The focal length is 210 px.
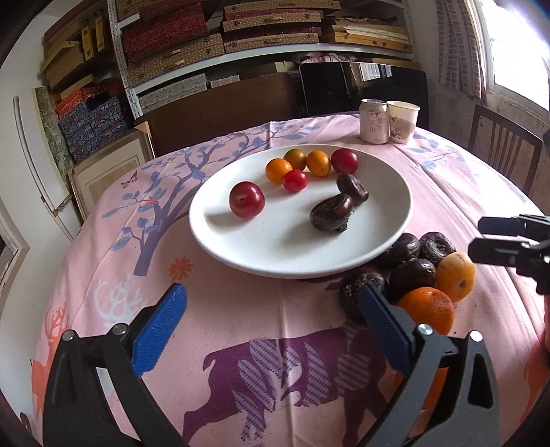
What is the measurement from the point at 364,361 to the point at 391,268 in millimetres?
77

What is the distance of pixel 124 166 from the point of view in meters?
0.929

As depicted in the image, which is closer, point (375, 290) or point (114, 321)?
point (375, 290)

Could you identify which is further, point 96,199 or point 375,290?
point 96,199

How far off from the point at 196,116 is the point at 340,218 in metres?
1.067

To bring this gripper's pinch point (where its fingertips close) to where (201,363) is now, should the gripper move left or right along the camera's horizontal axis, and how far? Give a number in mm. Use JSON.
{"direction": "left", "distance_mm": 55}

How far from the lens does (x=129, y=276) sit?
0.212 metres

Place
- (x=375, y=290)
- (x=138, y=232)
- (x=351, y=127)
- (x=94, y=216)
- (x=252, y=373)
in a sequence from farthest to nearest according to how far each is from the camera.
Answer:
(x=351, y=127) > (x=94, y=216) > (x=138, y=232) > (x=252, y=373) > (x=375, y=290)

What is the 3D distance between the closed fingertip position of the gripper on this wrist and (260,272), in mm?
19

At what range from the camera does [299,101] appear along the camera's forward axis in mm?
1007

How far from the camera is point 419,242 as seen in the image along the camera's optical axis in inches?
6.34

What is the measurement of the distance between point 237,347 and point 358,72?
1310 mm

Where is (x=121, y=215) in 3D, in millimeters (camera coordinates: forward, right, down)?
(326, -286, -21)

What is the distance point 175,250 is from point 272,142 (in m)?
0.312

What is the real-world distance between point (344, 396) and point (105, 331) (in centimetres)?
23.1

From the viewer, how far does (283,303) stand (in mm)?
167

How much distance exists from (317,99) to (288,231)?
1032 mm

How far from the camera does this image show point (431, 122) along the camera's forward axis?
3.486 ft

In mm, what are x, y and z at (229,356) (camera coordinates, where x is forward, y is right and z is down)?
(137, -32, 99)

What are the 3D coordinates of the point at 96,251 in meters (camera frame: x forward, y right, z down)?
(0.249, -0.280, 0.040)

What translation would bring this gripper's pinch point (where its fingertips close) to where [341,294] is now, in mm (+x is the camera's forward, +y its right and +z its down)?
(20, 53, 18)

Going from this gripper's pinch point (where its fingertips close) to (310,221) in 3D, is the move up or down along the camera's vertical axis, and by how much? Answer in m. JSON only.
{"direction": "up", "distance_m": 0.040}

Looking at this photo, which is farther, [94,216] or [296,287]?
[94,216]

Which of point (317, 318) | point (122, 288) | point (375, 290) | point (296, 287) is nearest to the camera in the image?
point (375, 290)

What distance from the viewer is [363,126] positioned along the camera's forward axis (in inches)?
14.52

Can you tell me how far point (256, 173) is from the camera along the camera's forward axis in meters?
0.314

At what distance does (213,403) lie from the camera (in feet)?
0.354
